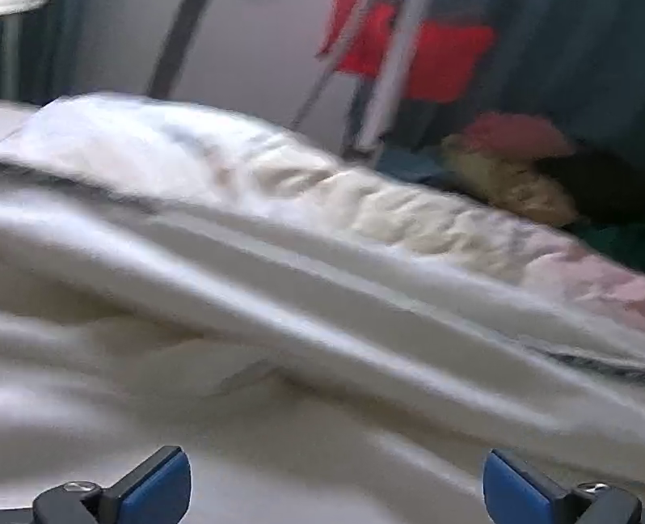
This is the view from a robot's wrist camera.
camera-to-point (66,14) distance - 159 cm
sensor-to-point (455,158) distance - 142 cm
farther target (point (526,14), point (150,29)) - Point (150,29)
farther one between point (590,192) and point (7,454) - Point (590,192)
